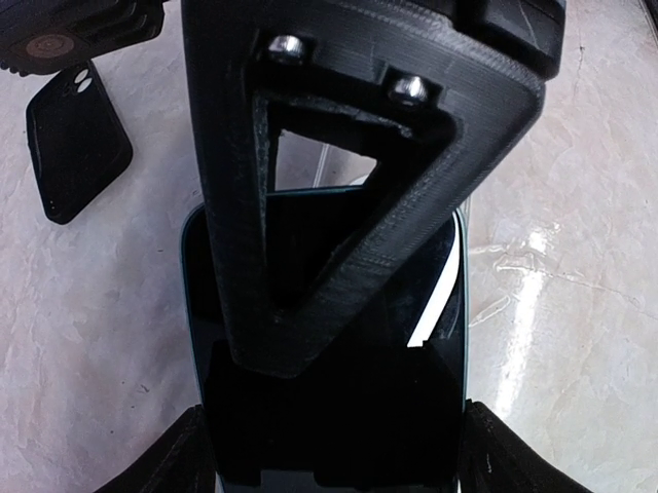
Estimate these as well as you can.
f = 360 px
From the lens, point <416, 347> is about 3.4 inches away.
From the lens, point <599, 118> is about 7.2 inches away.
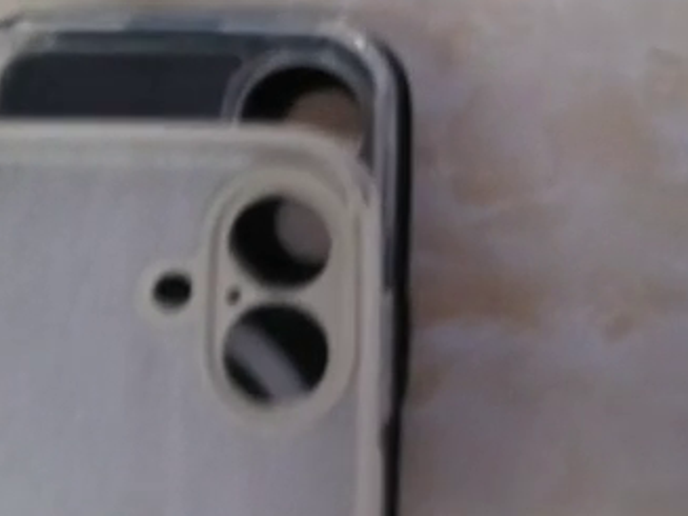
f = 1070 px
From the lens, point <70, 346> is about 6.4 inches away.
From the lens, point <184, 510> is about 6.1 inches away.
